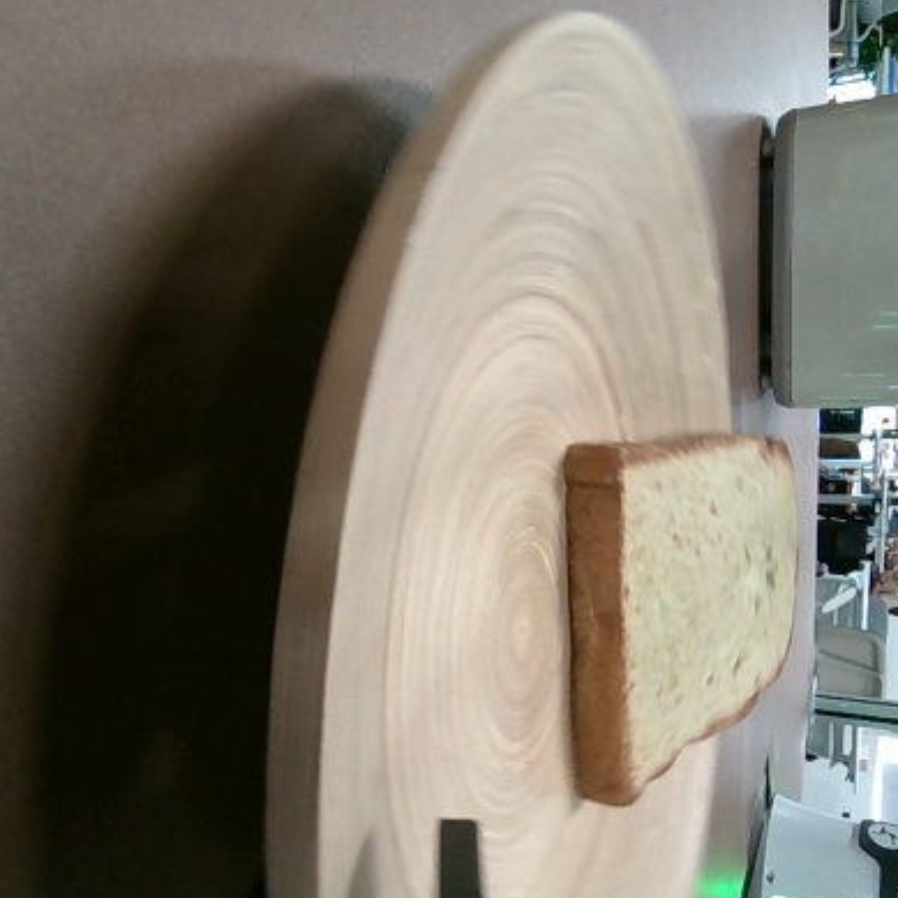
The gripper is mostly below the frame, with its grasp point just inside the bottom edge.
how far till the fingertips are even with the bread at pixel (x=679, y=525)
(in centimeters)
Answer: 13.9 centimeters.
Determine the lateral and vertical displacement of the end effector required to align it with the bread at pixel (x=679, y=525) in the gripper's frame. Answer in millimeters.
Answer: Right: 90 millimeters, up: 53 millimeters.
